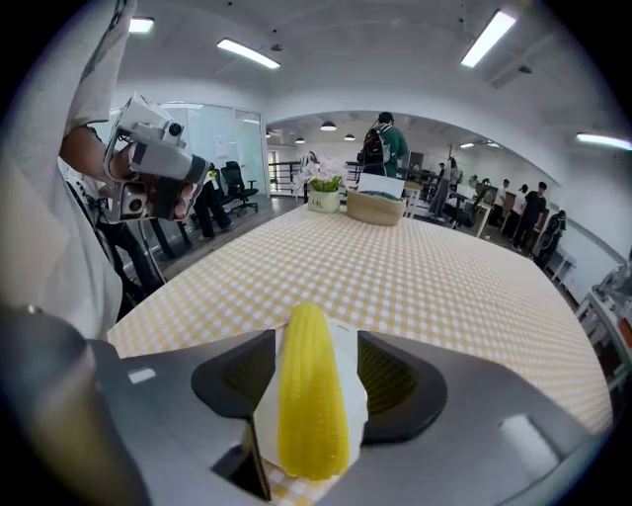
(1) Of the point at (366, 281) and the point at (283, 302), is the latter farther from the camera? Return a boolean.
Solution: false
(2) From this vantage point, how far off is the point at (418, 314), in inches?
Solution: 7.3
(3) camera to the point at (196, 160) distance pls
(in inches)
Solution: 3.8
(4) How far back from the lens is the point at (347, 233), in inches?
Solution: 16.0
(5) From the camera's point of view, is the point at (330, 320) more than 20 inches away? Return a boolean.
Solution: false
